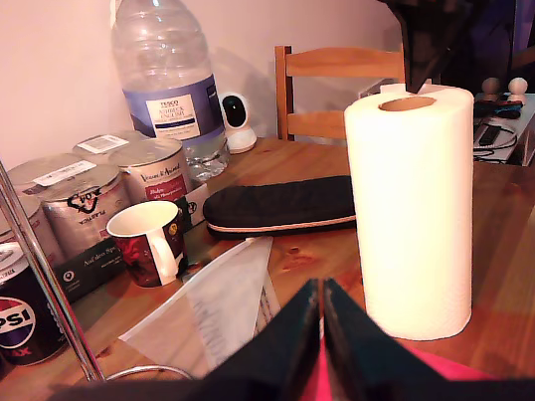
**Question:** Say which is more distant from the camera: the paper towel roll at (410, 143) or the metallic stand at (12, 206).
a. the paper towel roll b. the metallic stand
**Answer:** a.

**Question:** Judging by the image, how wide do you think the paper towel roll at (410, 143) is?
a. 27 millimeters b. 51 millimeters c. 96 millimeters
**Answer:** c.

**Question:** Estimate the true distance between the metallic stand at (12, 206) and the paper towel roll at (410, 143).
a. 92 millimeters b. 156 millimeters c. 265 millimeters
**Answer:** c.

